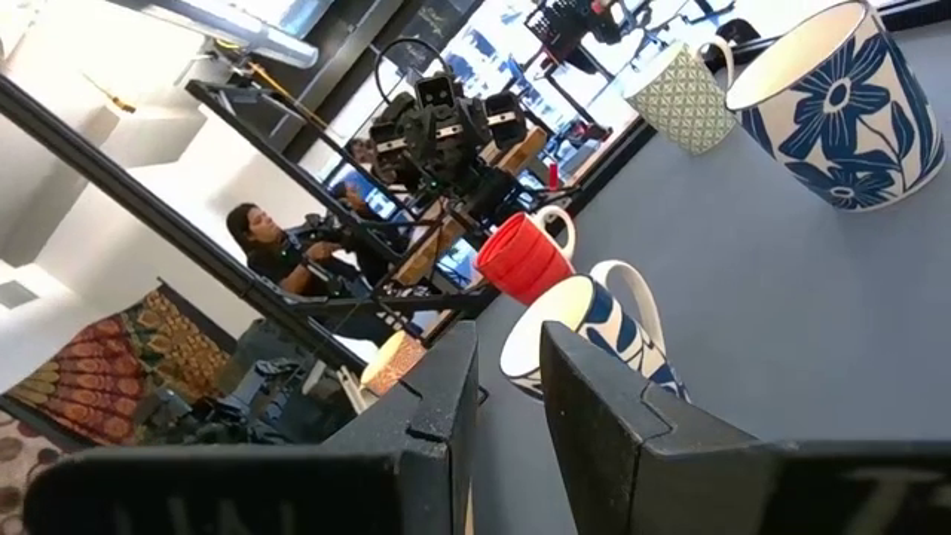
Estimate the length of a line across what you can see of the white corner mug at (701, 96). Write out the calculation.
Actual size: about 11.7 cm
Opposite edges: (659, 54), (732, 127)
Apparent size = sqrt((732 - 659)^2 + (127 - 54)^2) = 103 px
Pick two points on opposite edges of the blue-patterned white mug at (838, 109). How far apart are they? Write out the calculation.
Actual size: about 12.6 cm
Opposite edges: (784, 35), (902, 197)
Apparent size = sqrt((902 - 784)^2 + (197 - 35)^2) = 200 px
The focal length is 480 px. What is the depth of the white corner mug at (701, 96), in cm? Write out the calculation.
Depth = focal length * actual size / apparent size = 480 * 11.7 / 103 = 54.5 cm
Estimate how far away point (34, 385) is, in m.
1.845
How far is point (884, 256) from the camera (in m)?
0.279
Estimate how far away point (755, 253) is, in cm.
36.7
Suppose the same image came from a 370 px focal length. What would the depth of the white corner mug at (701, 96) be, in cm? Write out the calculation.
Depth = focal length * actual size / apparent size = 370 * 11.7 / 103 = 42.0 cm
